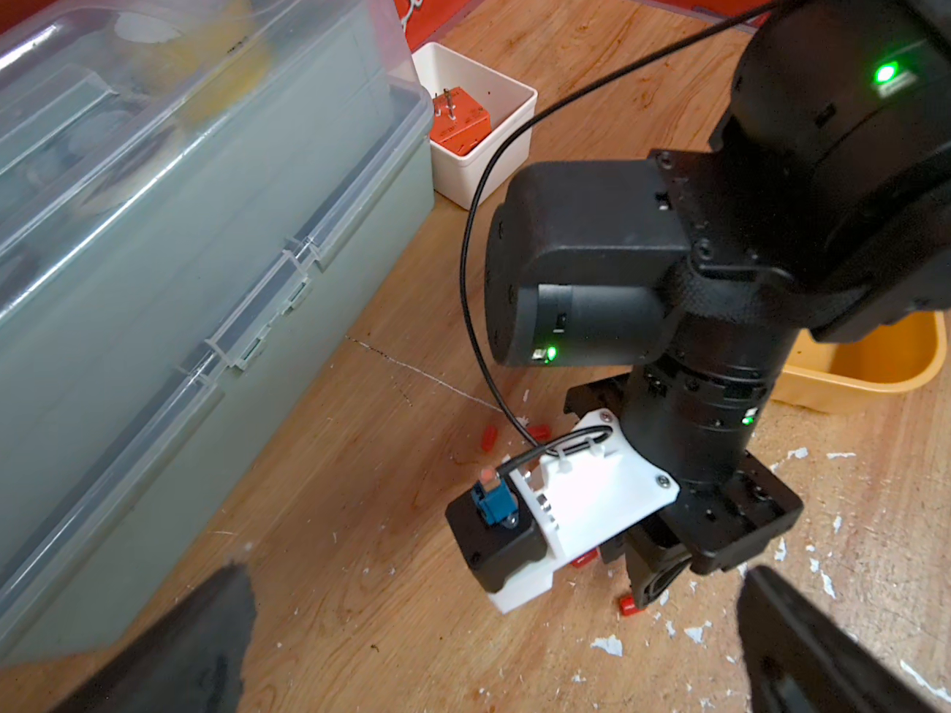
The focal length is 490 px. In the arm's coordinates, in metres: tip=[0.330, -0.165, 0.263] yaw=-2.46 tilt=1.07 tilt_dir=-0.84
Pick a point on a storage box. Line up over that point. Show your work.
Storage box: at (86, 253)
Where the gripper would land: (526, 642)
Offset right in the picture ~ -0.188 m
Offset up in the picture ~ 0.133 m
Picture right, in the arm's axes = (cos(yaw), sin(yaw)) = (cos(-2.46), sin(-2.46)) = (-0.777, -0.630)
Picture up, in the arm's axes = (-sin(yaw), cos(yaw)) = (0.630, -0.777)
Move = offset right * picture right + offset up * picture up = -0.188 * (-0.777, -0.630) + 0.133 * (0.630, -0.777) = (0.230, 0.015) m
Goal = tip + move = (0.330, -0.165) + (0.230, 0.015) = (0.560, -0.150) m
Length of the move = sqrt(0.230**2 + 0.015**2) = 0.230 m
Already lined up (within 0.02 m)? 0.230 >= 0.02, so no
